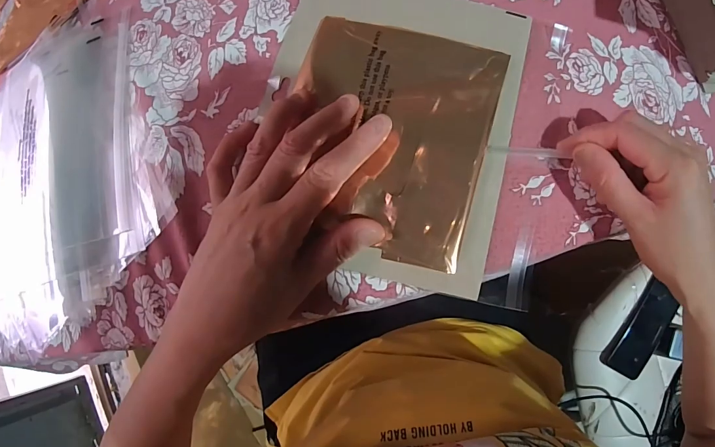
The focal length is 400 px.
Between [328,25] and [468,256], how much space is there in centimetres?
17.8

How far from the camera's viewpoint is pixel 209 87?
0.264 meters

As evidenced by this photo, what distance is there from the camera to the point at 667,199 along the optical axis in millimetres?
164

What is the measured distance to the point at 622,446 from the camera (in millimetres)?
500

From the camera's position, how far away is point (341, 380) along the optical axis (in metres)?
0.382

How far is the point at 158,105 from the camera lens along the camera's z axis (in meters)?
0.265

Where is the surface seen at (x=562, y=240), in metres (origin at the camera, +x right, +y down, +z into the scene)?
(0.126, 0.011, 0.227)

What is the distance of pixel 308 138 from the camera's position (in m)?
0.219

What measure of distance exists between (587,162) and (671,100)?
118 mm

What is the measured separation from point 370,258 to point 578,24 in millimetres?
223

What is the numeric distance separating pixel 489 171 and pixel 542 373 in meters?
0.301

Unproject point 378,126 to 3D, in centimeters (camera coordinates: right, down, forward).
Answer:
(1.1, -5.3, 21.7)

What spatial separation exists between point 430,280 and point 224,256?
0.387ft

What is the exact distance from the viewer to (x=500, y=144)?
0.233m

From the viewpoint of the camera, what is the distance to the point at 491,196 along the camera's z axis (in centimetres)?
23.0

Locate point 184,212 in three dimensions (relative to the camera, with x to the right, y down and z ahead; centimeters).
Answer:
(-11.7, -0.7, 25.3)

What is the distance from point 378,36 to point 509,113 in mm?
99

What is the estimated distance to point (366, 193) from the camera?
0.799ft
